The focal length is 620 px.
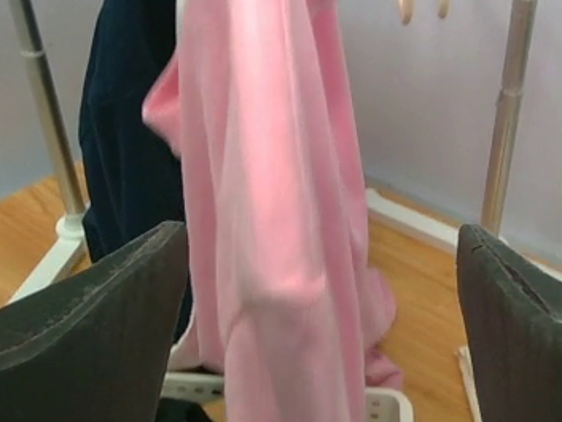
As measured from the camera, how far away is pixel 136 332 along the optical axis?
11.6cm

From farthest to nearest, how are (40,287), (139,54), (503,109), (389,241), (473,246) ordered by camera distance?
1. (389,241)
2. (40,287)
3. (503,109)
4. (139,54)
5. (473,246)

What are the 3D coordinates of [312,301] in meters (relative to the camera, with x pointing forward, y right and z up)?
(0.141, 0.007, -0.020)

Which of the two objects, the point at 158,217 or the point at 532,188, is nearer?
the point at 158,217

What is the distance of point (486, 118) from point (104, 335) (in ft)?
2.401

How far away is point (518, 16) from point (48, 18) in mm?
659

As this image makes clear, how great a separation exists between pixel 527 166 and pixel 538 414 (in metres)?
0.727

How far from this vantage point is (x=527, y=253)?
0.788m

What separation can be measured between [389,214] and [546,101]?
0.816 feet

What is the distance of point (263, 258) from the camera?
14.0 cm

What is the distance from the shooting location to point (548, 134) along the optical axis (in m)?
0.713

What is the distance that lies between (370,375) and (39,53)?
0.466 meters

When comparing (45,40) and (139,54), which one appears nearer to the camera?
(139,54)

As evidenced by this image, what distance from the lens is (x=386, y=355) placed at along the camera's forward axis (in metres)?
0.653

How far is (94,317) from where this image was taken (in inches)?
3.88

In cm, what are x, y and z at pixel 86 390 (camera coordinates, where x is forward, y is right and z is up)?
(9.7, -2.8, -2.6)

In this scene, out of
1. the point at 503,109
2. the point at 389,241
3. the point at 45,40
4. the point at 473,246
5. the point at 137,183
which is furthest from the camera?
the point at 45,40

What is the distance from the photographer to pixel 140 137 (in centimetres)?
39.4

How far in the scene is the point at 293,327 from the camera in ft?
0.461

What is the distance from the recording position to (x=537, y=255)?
0.787 m

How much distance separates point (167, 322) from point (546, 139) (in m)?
0.683

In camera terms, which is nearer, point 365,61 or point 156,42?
point 156,42

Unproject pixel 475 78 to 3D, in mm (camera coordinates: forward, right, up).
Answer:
(745, 243, 165)
